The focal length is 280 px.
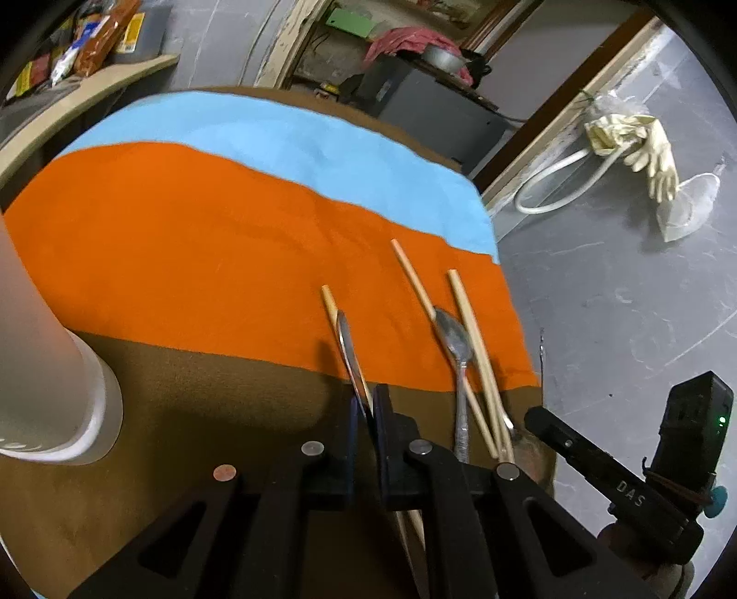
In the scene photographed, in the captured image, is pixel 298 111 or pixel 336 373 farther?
pixel 298 111

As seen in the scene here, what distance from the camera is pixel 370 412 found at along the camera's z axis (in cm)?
11.8

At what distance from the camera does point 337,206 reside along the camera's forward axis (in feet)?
0.710

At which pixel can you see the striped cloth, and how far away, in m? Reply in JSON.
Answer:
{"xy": [183, 240], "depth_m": 0.136}

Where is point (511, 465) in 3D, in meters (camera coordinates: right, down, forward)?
(0.043, 0.042, 0.067)

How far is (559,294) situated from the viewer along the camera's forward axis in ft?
2.128

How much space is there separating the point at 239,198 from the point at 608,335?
76.1cm

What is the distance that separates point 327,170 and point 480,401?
0.765 feet

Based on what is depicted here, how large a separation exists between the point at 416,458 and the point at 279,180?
210 mm

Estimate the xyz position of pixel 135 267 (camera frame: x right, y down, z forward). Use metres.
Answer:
(-0.124, -0.030, 0.115)

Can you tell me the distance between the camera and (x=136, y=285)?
11.2cm

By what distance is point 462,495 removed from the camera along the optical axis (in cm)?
5.6

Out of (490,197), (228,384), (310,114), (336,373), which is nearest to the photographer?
(228,384)

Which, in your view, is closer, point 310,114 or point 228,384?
point 228,384

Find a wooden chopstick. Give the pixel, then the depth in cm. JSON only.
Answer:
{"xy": [330, 301], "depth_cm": 16.7}

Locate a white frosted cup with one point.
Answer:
(40, 377)

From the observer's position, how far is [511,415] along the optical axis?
20.4 centimetres

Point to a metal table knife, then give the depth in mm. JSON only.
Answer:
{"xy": [349, 354], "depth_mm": 131}

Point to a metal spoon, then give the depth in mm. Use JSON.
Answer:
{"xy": [454, 341], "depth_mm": 198}

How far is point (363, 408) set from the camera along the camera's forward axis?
0.119 m

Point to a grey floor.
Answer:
(621,299)

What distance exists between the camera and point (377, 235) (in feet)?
0.736

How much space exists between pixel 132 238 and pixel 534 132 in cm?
94.8
